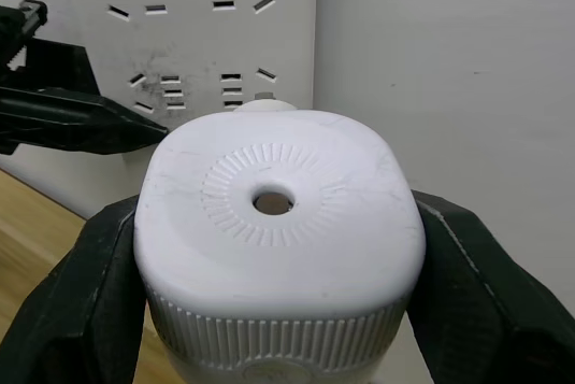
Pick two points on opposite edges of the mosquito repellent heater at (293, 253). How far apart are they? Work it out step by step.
True span: about 5.2 cm
Endpoints: (147, 298), (420, 216)
Span in pixels = sqrt((420 - 147)^2 + (298 - 216)^2) = 285 px
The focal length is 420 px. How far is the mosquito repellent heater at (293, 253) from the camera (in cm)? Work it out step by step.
Depth = focal length * true span / span in pixels = 420 * 5.2 / 285 = 7.7 cm
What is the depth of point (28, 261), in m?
0.411
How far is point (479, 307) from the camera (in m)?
0.062
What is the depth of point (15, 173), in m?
0.508
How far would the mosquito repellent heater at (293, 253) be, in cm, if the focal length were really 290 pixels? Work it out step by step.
Depth = focal length * true span / span in pixels = 290 * 5.2 / 285 = 5.3 cm
